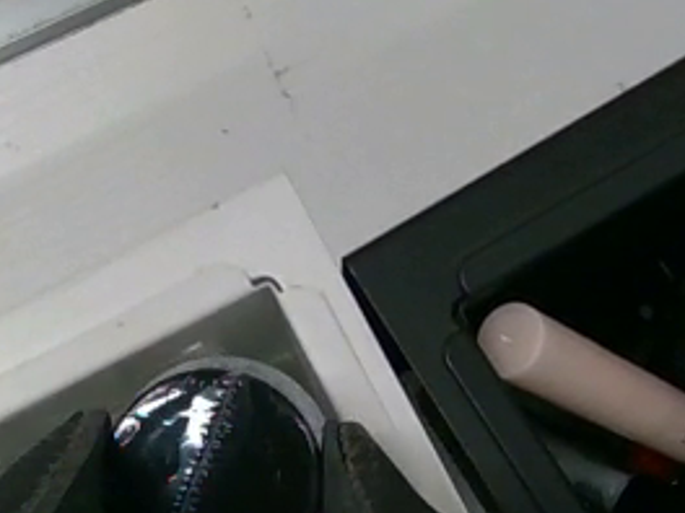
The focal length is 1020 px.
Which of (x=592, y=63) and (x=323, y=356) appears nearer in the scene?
(x=323, y=356)

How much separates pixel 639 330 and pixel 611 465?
0.028 m

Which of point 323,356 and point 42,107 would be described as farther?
point 42,107

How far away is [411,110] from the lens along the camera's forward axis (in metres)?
0.309

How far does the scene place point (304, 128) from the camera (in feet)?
1.010

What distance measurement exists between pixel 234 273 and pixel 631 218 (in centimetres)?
6.5

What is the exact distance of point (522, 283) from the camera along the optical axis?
167mm

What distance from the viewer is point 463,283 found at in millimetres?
162

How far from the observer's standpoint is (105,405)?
164 millimetres

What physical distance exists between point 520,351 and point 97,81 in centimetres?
19.4

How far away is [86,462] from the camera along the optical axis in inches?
4.77

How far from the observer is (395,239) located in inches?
6.50

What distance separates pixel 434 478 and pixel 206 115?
182 millimetres

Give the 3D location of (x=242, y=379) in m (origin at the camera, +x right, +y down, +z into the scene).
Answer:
(-0.013, 0.017, 0.135)

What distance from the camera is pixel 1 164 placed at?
12.01 inches

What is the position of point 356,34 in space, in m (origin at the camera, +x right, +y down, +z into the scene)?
(0.004, -0.067, 0.316)

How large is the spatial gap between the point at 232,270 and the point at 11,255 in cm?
15.8

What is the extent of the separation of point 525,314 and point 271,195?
4.5 cm

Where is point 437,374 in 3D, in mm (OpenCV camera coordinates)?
(15, 19, 159)

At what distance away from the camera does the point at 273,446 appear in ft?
0.438
